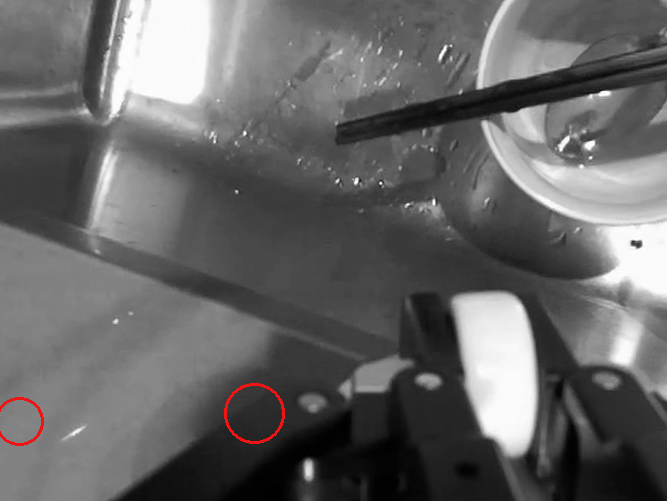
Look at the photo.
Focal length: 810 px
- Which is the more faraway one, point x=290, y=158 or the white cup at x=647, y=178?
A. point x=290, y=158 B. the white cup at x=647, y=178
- A.
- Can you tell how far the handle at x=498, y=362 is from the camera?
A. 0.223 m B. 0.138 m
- B.
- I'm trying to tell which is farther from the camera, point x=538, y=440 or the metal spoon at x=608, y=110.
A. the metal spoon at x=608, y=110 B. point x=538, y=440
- A.
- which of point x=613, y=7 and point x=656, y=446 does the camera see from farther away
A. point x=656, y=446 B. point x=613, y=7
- B.
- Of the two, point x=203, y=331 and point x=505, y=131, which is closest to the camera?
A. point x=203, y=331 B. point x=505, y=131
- A.
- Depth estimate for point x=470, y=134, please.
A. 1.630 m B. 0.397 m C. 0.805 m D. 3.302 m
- B.
